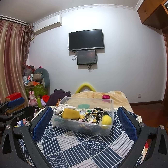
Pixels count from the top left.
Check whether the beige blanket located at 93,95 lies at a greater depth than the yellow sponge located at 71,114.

yes

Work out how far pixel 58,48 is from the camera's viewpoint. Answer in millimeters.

1653 mm

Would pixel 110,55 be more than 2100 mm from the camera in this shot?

no

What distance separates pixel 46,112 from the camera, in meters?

0.086 m

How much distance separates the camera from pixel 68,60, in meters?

1.679 m

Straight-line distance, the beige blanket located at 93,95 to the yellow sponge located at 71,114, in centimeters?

63.0 cm

